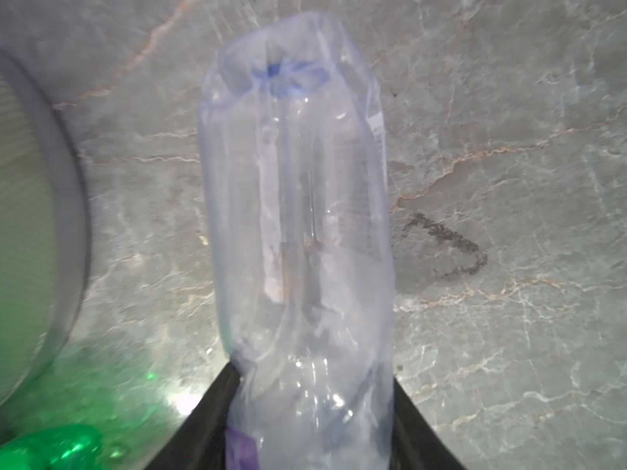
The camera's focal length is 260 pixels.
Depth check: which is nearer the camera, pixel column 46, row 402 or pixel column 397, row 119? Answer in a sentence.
Of pixel column 46, row 402 and pixel column 397, row 119, nearest the camera position is pixel column 397, row 119.
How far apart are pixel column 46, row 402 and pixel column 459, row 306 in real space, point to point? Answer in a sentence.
The segment joining pixel column 46, row 402 and pixel column 459, row 306 has a length of 23.5 centimetres.
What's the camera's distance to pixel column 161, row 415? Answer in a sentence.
In this image, the depth of pixel column 161, row 415 is roughly 14.7 centimetres.
